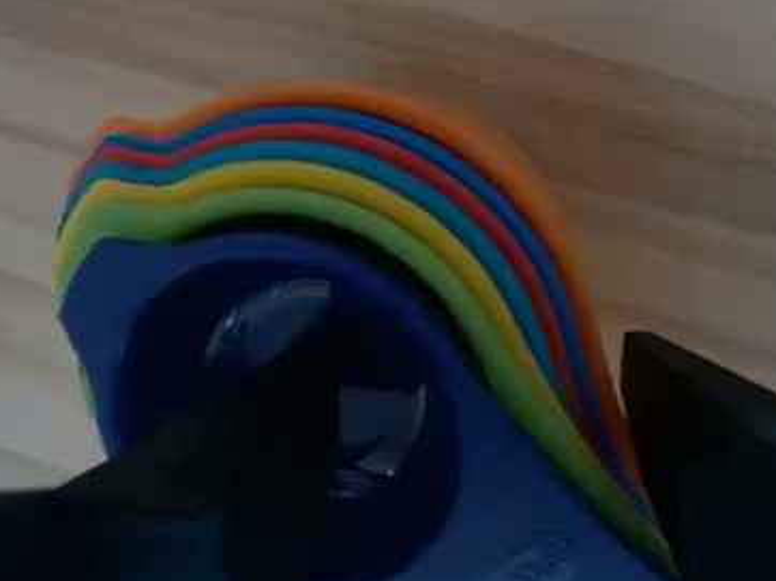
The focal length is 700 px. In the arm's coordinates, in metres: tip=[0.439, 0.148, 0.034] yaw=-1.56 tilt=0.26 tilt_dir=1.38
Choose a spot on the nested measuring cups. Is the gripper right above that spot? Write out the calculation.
Nested measuring cups: at (367, 346)
Where the gripper would land: (497, 365)
Offset right in the image ≈ -0.015 m
Offset up in the image ≈ 0.009 m
Image right, in the arm's axes = (cos(yaw), sin(yaw)) = (cos(-1.56), sin(-1.56)) = (0.011, -1.000)
Image up, in the arm's axes = (-sin(yaw), cos(yaw)) = (1.000, 0.011)
Move = offset right * image right + offset up * image up = -0.015 * (0.011, -1.000) + 0.009 * (1.000, 0.011) = (0.009, 0.015) m
New position = tip + move = (0.439, 0.148) + (0.009, 0.015) = (0.448, 0.163) m
Length of the move = sqrt(0.009^2 + 0.015^2) = 0.017 m
Lined up (within 0.02 m)? 0.017 < 0.02, so yes
